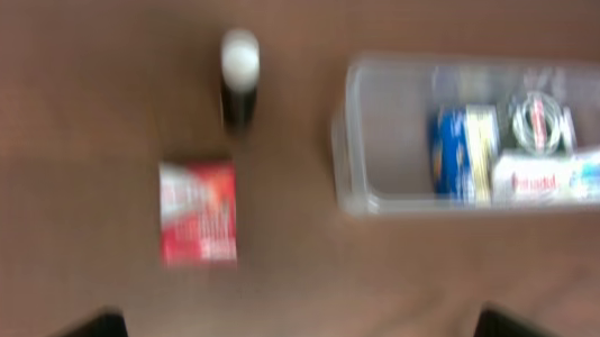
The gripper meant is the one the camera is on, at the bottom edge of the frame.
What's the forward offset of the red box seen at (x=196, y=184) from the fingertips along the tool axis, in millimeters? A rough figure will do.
235 millimeters.
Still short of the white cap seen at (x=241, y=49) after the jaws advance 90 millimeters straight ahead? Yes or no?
Yes.
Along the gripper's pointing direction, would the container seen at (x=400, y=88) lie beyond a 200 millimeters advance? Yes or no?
Yes.
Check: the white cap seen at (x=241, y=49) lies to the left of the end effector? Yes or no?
Yes.
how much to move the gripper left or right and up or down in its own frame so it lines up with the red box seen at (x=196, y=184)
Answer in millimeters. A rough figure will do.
89 millimeters to the left, 65 millimeters down.
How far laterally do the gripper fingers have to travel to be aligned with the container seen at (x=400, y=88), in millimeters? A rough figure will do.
127 millimeters to the right.
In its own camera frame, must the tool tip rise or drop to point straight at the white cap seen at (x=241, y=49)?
Up.
